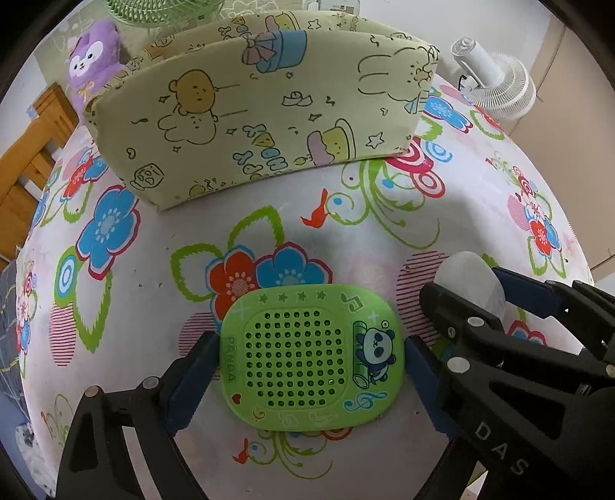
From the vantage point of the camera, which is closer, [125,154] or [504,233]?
[125,154]

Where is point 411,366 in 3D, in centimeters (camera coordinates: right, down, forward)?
(4.6, 4.4, 9.4)

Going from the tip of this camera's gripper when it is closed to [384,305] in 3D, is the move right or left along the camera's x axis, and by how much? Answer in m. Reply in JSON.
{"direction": "right", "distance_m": 0.037}

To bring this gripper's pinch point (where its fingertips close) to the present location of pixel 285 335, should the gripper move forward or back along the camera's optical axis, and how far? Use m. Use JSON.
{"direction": "back", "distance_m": 0.022}

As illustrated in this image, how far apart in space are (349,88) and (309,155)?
52mm

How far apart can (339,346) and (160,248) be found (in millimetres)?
127

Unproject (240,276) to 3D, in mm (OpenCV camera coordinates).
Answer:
(-39, 4, 129)

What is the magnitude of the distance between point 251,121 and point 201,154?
0.033 meters

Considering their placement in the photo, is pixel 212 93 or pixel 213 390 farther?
pixel 213 390

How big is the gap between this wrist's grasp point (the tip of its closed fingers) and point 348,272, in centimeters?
3.9

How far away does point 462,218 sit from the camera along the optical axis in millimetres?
148

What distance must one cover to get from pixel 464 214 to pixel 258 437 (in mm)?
201

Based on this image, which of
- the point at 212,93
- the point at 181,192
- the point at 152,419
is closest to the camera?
the point at 152,419

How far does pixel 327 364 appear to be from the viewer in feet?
0.341

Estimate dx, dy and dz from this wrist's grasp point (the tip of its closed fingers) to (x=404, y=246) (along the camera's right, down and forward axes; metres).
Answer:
(0.059, -0.049, 0.007)

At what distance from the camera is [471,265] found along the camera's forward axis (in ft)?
0.358

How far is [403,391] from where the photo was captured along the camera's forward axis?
0.353ft

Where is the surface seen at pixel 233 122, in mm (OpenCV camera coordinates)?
(-39, -74, 98)

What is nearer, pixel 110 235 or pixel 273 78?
pixel 273 78

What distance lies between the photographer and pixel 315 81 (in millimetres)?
88

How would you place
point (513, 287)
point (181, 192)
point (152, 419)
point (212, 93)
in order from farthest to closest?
point (181, 192), point (513, 287), point (212, 93), point (152, 419)

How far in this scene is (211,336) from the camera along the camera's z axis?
0.101 m

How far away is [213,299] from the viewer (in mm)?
124

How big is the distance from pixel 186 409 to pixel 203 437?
0.050 meters

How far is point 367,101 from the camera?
0.348 feet

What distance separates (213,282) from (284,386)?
0.070 metres

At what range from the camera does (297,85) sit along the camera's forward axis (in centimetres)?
8.8
